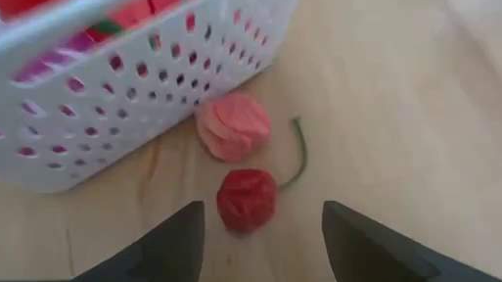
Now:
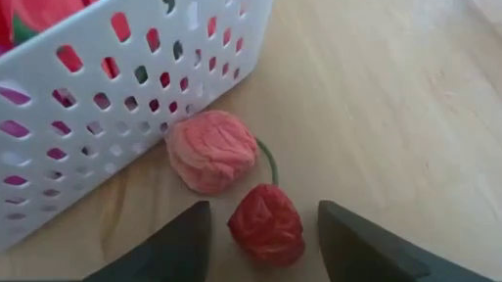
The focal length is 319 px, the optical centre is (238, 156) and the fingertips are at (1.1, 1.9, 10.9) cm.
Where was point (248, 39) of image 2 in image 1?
[271, 38]
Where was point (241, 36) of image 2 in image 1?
[266, 35]
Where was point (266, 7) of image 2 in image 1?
[289, 14]
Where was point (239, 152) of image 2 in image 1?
[257, 127]
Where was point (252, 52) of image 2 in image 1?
[273, 48]
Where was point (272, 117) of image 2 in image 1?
[284, 102]
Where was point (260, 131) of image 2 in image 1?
[274, 112]
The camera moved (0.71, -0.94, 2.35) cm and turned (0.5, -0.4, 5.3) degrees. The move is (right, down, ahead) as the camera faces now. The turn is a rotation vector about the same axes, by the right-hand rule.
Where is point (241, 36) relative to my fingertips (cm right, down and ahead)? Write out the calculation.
Same point in image 1: (266, 35)
Lens distortion: small
With the camera's turn undone = (266, 35) rotated by (-0.5, 0.4, -5.3) degrees = (257, 36)
Parallax in x = 257 - 241 = 16 px
Pixels from centre = 257 - 238 = 19 px
Depth = (focal length · move right - pixels from centre · move ahead) / parallax = (319 · 0.71 - 19 · 2.35) / 16 = (226.49 - 44.65) / 16 = 181.84 / 16 = 11.4 cm
Right of the camera = (x - centre x) · depth / focal length = (241 - 238) · 11.4 / 319 = 0.1 cm
Down from the camera = (y - centre y) · depth / focal length = (36 - 156) · 11.4 / 319 = -4.3 cm
From the fingertips = (right, down, depth) - fingertips = (0.1, -4.3, 11.4) - (1.1, 1.9, 10.9) = (-1.0, -6.2, 0.5) cm
Would closing now pinch that exact spot? no
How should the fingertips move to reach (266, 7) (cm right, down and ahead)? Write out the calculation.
Same point in image 1: (289, 14)
Lens distortion: small
With the camera's turn undone = (289, 14) rotated by (-0.5, 0.4, -5.3) degrees = (278, 13)
Parallax in x = 278 - 266 = 12 px
Pixels from centre = 278 - 238 = 40 px
Depth = (focal length · move right - pixels from centre · move ahead) / parallax = (319 · 0.71 - 40 · 2.35) / 12 = (226.49 - 94) / 12 = 132.49 / 12 = 11.0 cm
Right of the camera = (x - centre x) · depth / focal length = (266 - 238) · 11.0 / 319 = 1.0 cm
Down from the camera = (y - centre y) · depth / focal length = (7 - 156) · 11.0 / 319 = -5.1 cm
From the fingertips = (right, down, depth) - fingertips = (1.0, -5.1, 11.0) - (1.1, 1.9, 10.9) = (-0.1, -7.0, 0.1) cm
Would closing now pinch that exact spot? no
